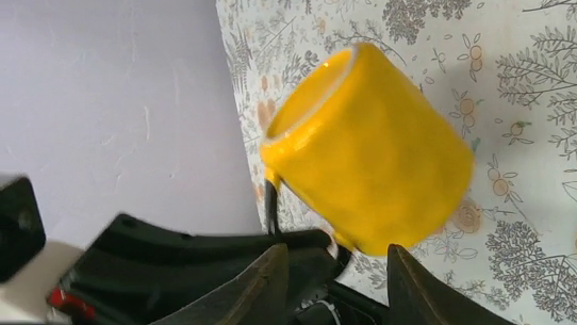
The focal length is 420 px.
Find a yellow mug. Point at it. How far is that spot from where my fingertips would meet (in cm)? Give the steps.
Where the fingertips would meet: at (337, 254), depth ≈ 14.9 cm
Yellow mug: at (358, 143), depth ≈ 18.6 cm
Forward = object depth − fingertip depth = 18.6 − 14.9 = 3.7 cm
Right of the fingertips ≈ 0.9 cm
Down from the fingertips ≈ -4.5 cm
Total distance = √(forward² + right² + down²) = √(3.7² + 0.9² + (-4.5)²) = 5.9 cm
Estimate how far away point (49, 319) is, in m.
0.186
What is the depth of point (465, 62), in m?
0.284
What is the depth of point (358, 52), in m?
0.195
